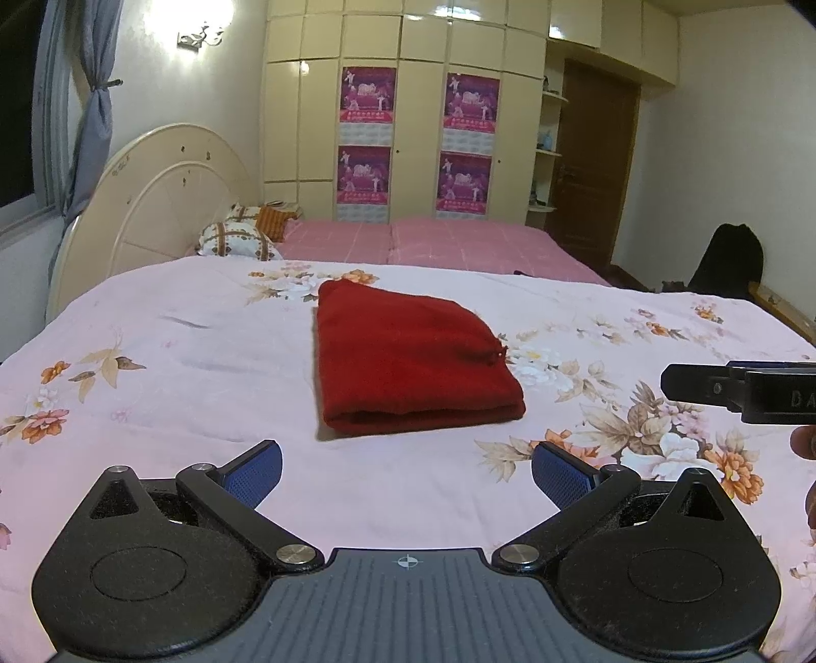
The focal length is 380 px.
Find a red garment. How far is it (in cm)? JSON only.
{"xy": [401, 362], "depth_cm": 41.8}
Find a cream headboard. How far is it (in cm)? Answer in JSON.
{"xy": [177, 180], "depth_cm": 135.8}
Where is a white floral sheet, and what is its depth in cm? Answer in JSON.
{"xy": [177, 364], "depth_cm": 45.1}
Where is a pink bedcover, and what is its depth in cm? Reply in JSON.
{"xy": [491, 247], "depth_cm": 178.8}
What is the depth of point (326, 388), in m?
0.40
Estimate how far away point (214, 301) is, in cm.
60.7
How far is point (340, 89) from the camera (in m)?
2.21
